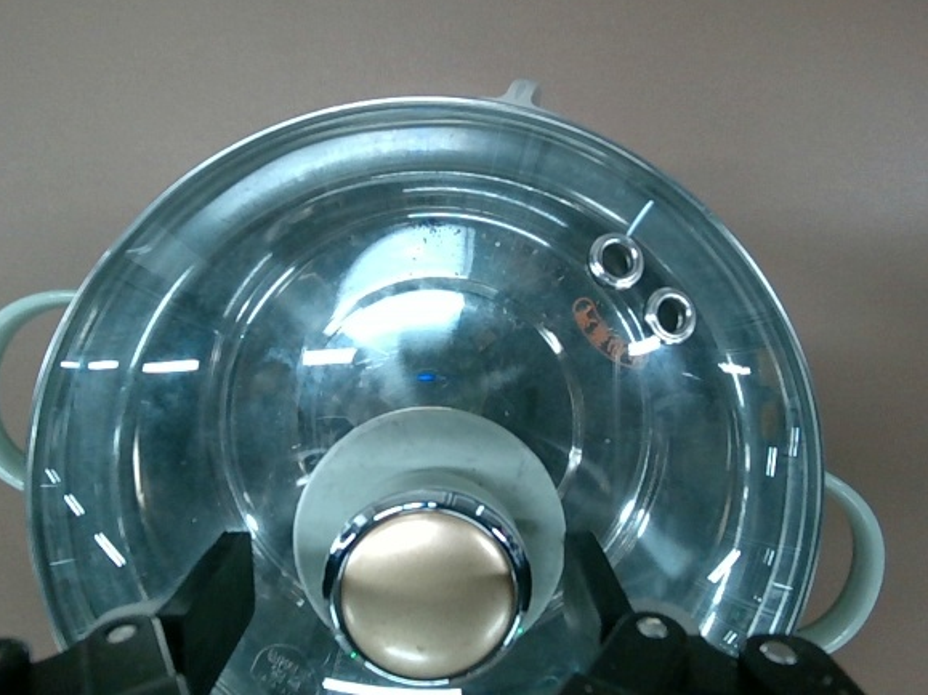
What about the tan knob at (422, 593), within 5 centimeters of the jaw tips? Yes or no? yes
